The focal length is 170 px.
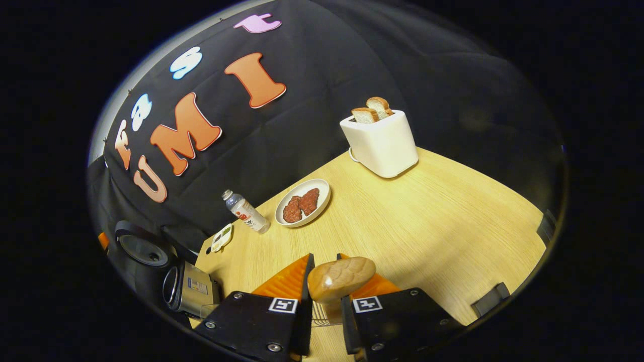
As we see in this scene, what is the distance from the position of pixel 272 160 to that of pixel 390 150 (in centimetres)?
50.1

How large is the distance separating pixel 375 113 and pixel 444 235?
305mm

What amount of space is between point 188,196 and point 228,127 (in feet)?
1.60

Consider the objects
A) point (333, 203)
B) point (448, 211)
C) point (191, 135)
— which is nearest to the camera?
point (448, 211)

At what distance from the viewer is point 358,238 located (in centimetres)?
30.1

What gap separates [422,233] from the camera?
0.23m

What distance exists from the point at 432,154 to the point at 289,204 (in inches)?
19.05

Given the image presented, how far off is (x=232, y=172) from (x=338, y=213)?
536 mm

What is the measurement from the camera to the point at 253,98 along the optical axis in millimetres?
505

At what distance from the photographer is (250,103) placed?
51.2 cm

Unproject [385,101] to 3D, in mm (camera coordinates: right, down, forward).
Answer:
(142, -217, 305)

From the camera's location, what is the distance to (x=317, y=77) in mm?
513

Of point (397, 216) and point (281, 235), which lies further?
point (281, 235)

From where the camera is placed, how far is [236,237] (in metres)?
0.58

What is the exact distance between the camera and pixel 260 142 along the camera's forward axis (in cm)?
61.0

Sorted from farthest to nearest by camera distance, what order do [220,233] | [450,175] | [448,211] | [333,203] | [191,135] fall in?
1. [220,233]
2. [191,135]
3. [333,203]
4. [450,175]
5. [448,211]

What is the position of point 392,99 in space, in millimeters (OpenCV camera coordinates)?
(321, -451, 604)

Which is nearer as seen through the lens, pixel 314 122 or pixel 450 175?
pixel 450 175

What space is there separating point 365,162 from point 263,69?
1.888 ft

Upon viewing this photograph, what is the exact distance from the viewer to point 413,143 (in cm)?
33.2

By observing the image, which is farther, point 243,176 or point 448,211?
point 243,176

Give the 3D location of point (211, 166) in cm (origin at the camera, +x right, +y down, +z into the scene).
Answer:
(-51.4, -9.3, 60.1)

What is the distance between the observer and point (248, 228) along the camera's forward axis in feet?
1.93
